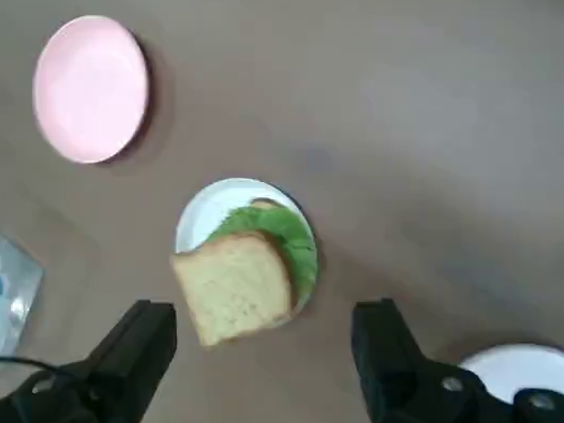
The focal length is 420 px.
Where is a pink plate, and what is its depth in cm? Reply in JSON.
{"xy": [90, 76], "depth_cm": 58.6}
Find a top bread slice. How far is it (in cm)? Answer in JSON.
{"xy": [236, 283], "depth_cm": 44.6}
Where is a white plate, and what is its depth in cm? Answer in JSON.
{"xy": [509, 368], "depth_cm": 41.2}
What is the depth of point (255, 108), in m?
0.505
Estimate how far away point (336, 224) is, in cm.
47.5
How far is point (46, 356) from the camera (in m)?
0.648
